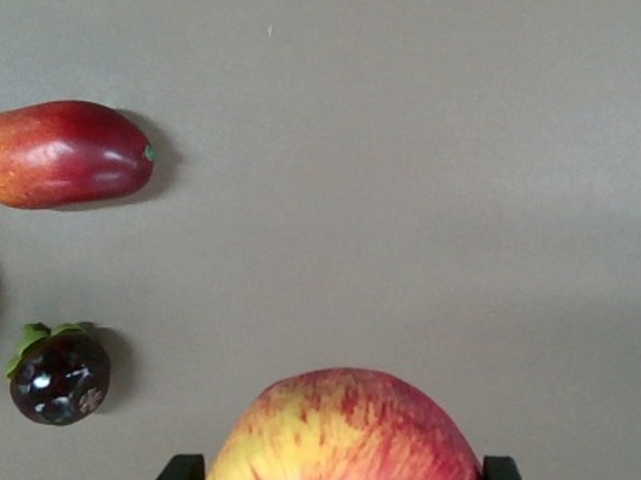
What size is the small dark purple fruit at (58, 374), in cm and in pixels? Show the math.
Real size ~ 6.3 cm
Edge pixels: (58, 326), (58, 424)
Size in the image = 424 - 326 = 98 px
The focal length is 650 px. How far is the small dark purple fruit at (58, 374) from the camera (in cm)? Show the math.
Depth = focal length * real size / size in the image = 650 * 6.3 / 98 = 41.8 cm
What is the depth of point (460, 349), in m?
0.464
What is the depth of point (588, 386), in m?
0.473
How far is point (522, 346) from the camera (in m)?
0.466
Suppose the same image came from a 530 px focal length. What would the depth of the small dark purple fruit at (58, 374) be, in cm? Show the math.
Depth = focal length * real size / size in the image = 530 * 6.3 / 98 = 34.1 cm
